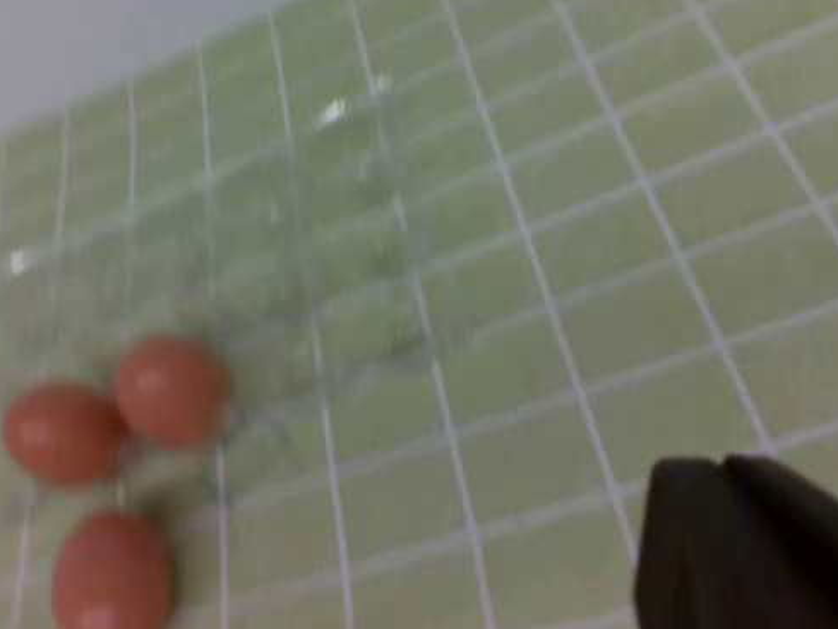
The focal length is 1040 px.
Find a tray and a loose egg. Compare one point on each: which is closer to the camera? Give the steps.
Tray: pixel (244, 240), depth: about 49.3 cm
Loose egg: pixel (115, 575), depth: about 36.8 cm
Depths: 36.8 < 49.3
Closer to the camera: loose egg
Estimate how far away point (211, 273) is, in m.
0.489
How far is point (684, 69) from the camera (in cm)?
43.0
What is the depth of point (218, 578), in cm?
39.2
